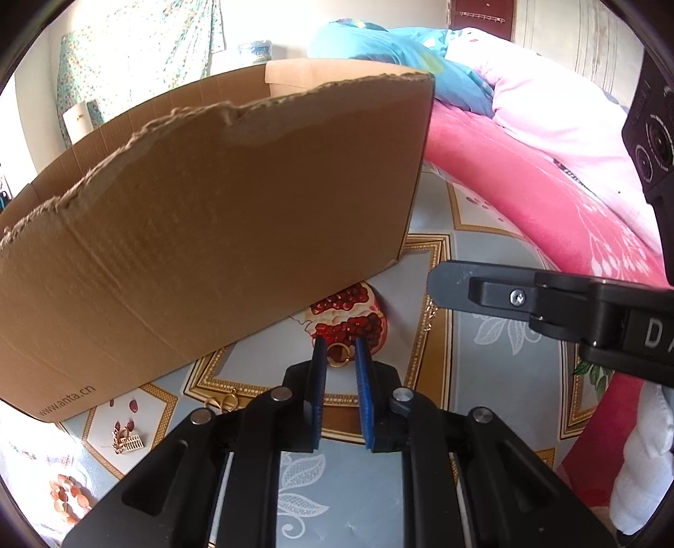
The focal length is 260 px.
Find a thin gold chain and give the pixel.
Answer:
(430, 314)

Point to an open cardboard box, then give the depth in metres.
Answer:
(211,211), 0.072 metres

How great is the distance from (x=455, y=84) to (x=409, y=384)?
0.492 meters

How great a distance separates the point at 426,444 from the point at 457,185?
21.1 centimetres

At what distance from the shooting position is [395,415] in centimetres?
7.3

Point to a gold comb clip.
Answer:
(129, 441)

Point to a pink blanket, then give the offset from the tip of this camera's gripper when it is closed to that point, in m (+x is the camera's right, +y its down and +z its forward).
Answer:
(527, 186), offset (0.195, -0.135, 0.069)

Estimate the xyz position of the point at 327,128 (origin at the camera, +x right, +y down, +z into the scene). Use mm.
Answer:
(-3, -50, 72)

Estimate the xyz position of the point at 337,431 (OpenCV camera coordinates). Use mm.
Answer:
(0, 67, 105)

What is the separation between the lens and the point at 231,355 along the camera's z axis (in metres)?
0.127

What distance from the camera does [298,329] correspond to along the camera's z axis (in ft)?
0.452

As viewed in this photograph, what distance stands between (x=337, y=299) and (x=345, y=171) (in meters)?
0.079

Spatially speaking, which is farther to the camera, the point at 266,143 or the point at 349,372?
the point at 349,372

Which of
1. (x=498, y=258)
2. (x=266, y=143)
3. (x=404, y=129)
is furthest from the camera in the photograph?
(x=498, y=258)

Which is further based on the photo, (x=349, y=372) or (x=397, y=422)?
(x=349, y=372)

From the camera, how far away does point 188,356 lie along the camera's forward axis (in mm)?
116

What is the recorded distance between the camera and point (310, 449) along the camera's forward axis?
68mm

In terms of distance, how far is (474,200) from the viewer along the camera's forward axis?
0.610 feet

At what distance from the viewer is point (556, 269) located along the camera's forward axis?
0.146m

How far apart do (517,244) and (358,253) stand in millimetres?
125

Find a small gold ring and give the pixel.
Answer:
(339, 353)

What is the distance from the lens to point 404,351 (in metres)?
0.129

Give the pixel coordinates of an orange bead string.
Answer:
(68,500)
